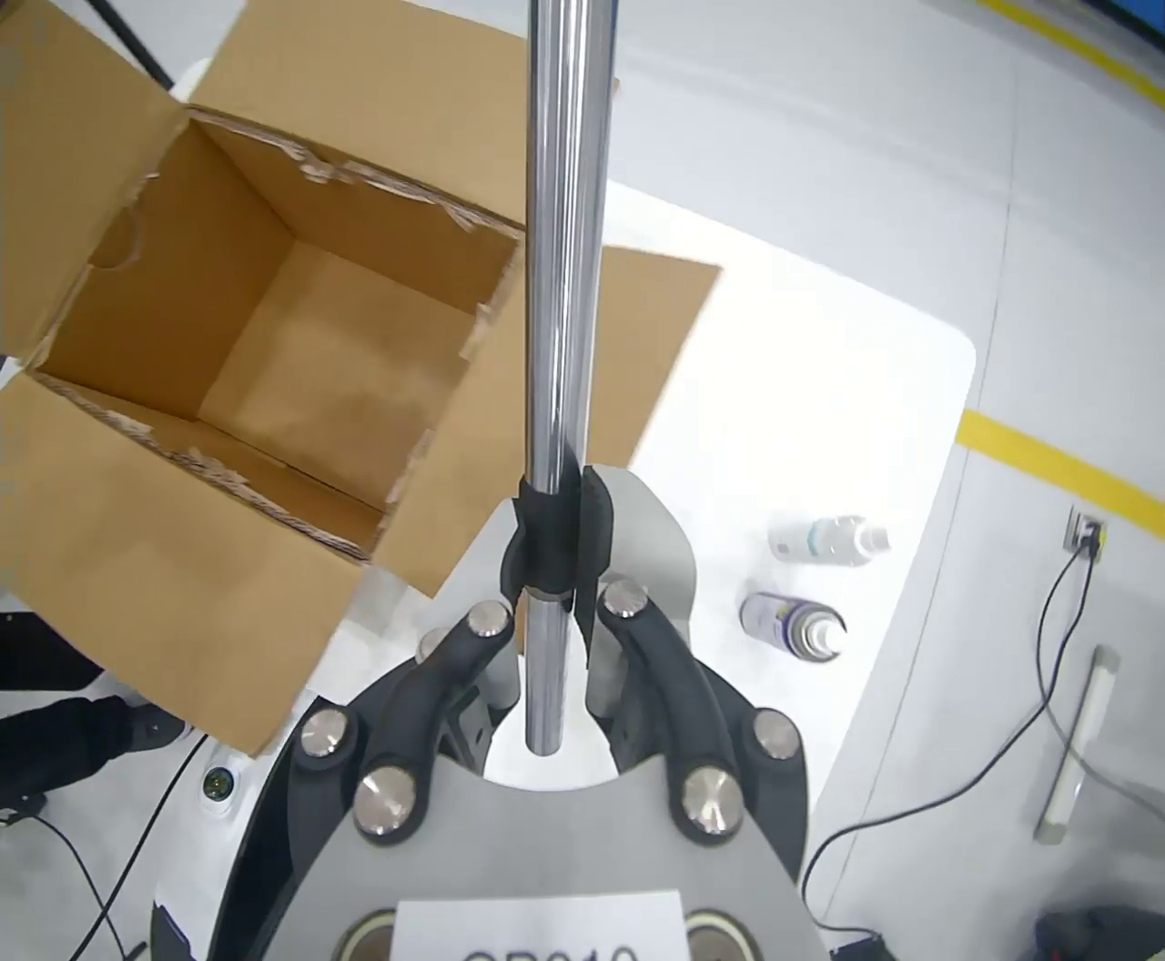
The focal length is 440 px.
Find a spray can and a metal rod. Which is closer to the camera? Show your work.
Spray can: at (806, 629), depth: about 31.1 cm
Metal rod: at (572, 35), depth: about 7.0 cm
Comparison: 7.0 < 31.1
Answer: metal rod
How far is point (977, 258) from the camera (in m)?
1.11
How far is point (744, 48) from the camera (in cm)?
120.2
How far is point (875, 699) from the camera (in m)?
0.93
